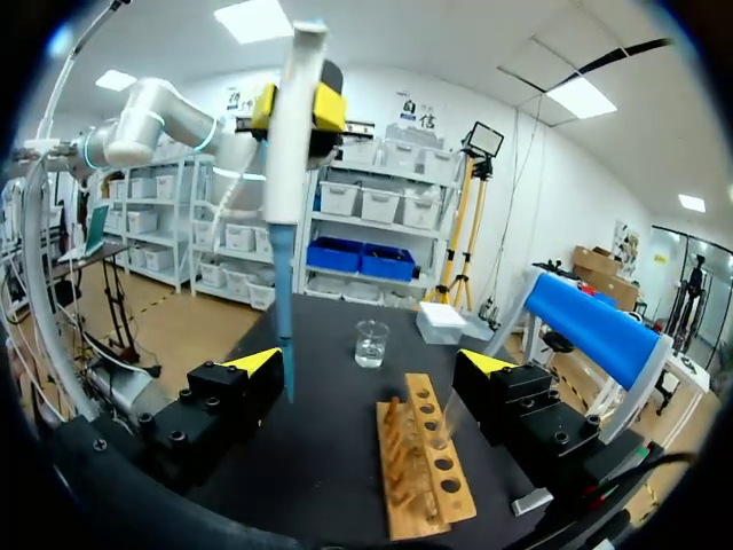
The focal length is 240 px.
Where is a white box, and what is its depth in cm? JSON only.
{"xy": [337, 195], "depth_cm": 172.0}
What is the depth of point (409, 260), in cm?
207.1
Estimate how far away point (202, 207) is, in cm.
216.5
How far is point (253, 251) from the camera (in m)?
1.956
